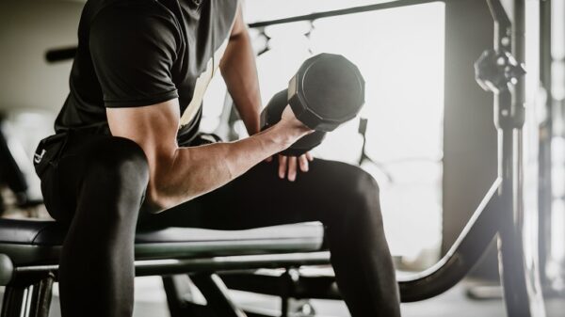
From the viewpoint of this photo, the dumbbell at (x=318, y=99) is 1.335 m away.
